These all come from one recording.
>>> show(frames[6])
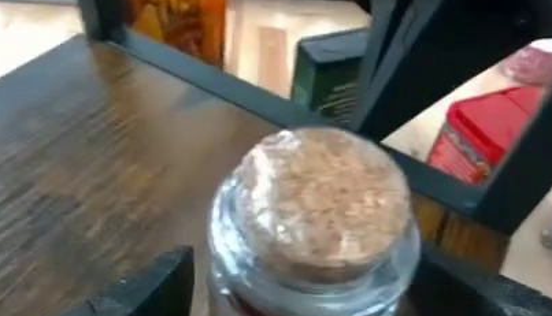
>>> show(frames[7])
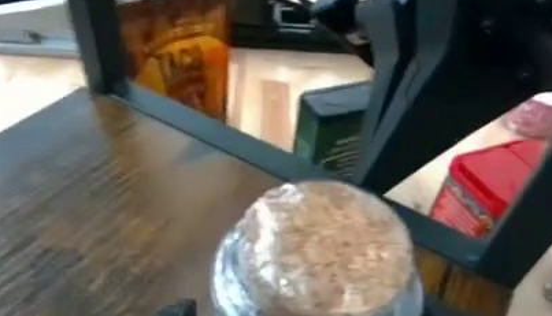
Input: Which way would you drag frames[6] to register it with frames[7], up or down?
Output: down
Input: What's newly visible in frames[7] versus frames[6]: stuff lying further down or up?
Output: up
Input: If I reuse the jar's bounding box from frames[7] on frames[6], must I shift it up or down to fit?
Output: up
